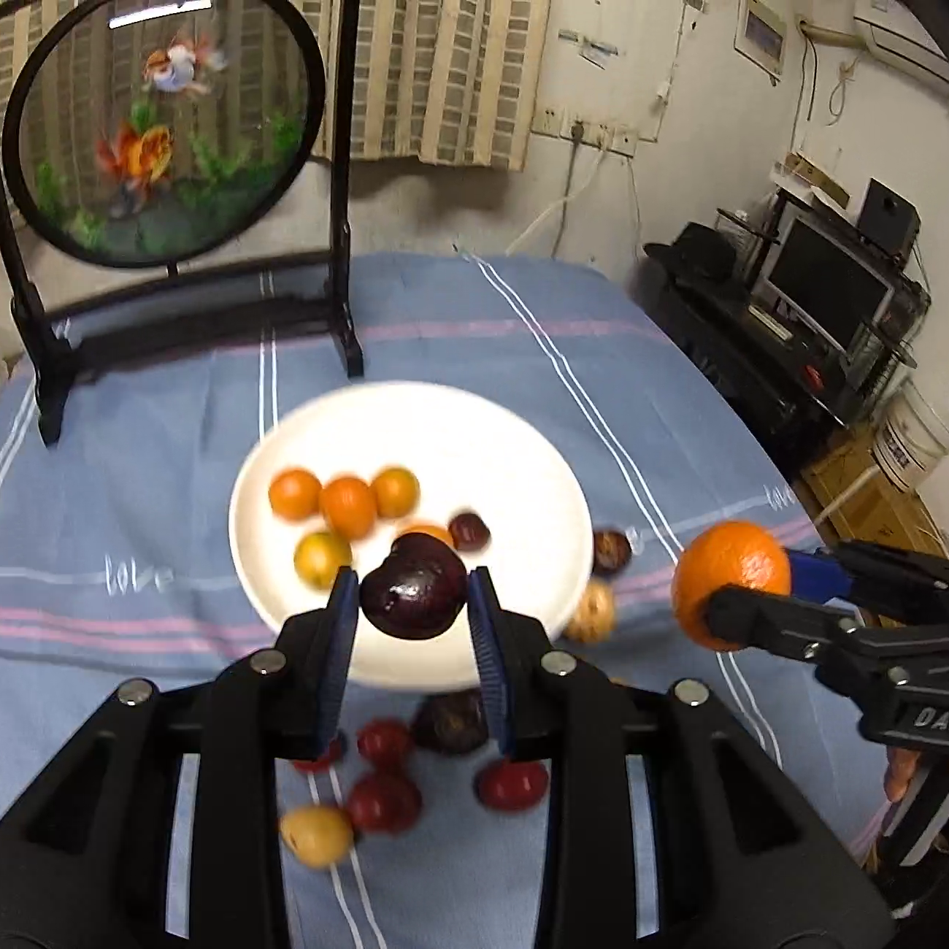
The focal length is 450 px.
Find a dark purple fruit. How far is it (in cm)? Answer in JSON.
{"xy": [413, 596], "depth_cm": 11.4}
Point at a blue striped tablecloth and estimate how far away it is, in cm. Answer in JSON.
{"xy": [83, 512], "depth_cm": 30.4}
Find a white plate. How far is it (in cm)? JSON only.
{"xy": [506, 453], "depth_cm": 36.8}
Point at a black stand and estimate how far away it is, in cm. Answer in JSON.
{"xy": [192, 339], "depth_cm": 42.6}
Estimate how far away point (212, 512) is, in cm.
32.2
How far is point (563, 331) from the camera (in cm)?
50.8
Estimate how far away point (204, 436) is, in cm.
36.9
